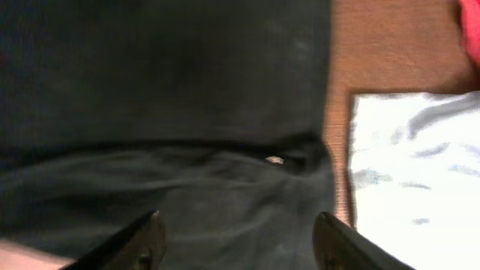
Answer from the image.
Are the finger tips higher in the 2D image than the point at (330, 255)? yes
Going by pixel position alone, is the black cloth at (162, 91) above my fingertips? yes
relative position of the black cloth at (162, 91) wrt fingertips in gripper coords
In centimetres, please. 5.8 to the left, 2.4 up, 11.1 forward
